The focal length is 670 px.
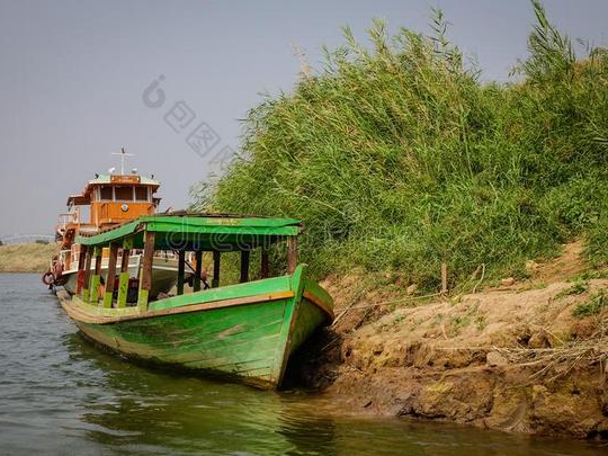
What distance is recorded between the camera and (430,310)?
8.55 metres

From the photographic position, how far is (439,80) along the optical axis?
12.5 meters

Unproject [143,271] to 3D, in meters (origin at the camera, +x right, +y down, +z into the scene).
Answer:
(-2.25, 0.62, 9.39)

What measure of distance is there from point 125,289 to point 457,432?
6.43 metres

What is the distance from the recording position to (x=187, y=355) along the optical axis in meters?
9.12

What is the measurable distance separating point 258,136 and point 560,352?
9.39 metres

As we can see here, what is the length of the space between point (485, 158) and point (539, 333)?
16.0 feet

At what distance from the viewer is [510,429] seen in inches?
253

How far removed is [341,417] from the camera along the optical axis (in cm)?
716

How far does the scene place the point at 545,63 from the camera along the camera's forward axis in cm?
1193

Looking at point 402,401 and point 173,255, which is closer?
point 402,401

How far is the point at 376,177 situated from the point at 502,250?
2.93m

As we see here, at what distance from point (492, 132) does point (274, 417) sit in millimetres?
7053

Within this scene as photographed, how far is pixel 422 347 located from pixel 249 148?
8141mm

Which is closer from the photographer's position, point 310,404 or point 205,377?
point 310,404

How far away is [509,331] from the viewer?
23.3ft

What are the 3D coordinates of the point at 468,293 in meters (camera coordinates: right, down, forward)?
(2.17, 0.86, 8.90)

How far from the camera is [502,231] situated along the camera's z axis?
9831 mm

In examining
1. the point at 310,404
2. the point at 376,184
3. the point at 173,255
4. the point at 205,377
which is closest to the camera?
the point at 310,404

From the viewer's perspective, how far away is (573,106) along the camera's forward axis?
11.0m

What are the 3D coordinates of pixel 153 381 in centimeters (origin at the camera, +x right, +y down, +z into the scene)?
(-210, 214, 935)

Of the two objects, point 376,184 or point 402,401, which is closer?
point 402,401

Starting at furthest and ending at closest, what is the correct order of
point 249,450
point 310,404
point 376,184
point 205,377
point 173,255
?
point 173,255 > point 376,184 > point 205,377 > point 310,404 > point 249,450
